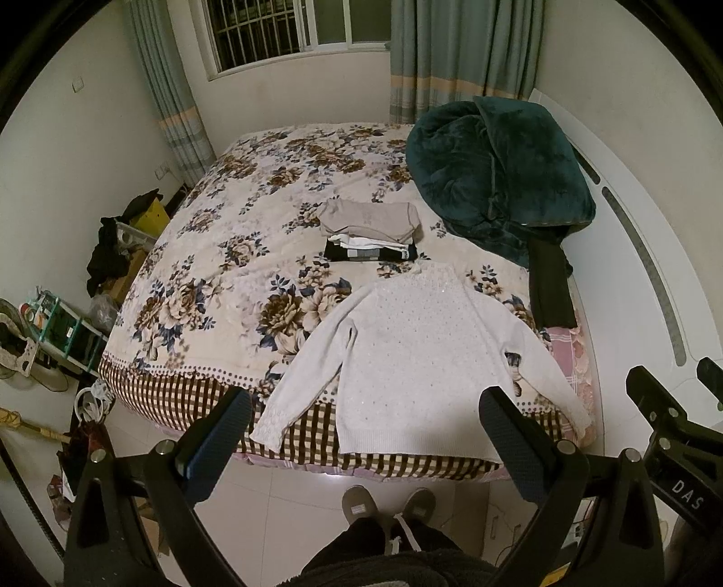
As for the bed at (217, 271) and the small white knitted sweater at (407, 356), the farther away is the bed.
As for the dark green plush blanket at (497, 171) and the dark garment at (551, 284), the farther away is the dark green plush blanket.
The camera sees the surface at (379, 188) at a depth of 105.8cm.
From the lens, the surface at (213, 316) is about 77.6cm away.
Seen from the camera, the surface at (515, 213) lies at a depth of 84.1cm.
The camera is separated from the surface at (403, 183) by 107.2cm.
